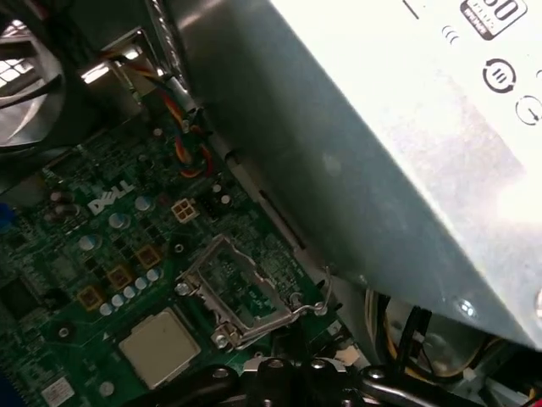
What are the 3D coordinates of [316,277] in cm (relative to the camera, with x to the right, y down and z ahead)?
(2.7, 4.3, 20.5)

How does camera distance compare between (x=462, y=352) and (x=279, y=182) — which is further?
(x=462, y=352)

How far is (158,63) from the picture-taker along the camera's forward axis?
18.8 centimetres

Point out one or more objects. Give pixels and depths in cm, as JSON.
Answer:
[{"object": "grey metal power supply box", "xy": [382, 143], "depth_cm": 5.8}]

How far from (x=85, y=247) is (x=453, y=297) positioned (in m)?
0.17

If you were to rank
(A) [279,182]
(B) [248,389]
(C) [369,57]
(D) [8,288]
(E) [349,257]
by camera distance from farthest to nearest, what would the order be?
(D) [8,288] > (A) [279,182] > (E) [349,257] > (B) [248,389] > (C) [369,57]

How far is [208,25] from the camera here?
0.10 m

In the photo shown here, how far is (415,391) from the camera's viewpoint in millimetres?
90

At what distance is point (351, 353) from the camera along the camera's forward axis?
0.18 metres

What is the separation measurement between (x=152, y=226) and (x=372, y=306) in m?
0.13

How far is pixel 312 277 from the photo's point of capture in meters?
0.20

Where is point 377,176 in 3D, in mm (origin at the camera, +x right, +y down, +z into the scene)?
(21, -6, 67)

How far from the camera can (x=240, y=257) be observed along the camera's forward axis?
0.19 metres

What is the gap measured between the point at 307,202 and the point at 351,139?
64 millimetres

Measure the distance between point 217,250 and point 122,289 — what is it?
55 millimetres

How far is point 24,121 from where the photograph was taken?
130 mm

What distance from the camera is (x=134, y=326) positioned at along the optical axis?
18.1 cm

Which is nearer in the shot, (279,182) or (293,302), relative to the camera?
(279,182)
